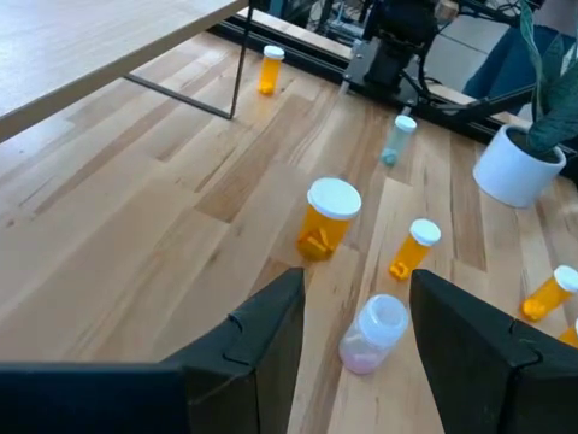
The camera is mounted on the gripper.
From the whitish bottle at (373, 334), in which camera directions and by how much does the large orange bottle at (329, 217) lie? Left/right, up/down, forward/back please.
A. right: 30 millimeters / up: 79 millimeters / forward: 61 millimeters
B. left: 30 millimeters / down: 79 millimeters / forward: 61 millimeters
C. right: 30 millimeters / down: 79 millimeters / forward: 61 millimeters
D. left: 30 millimeters / up: 79 millimeters / forward: 61 millimeters
D
The large orange bottle at (329, 217) wider than 80 millimeters?
A. No
B. Yes
A
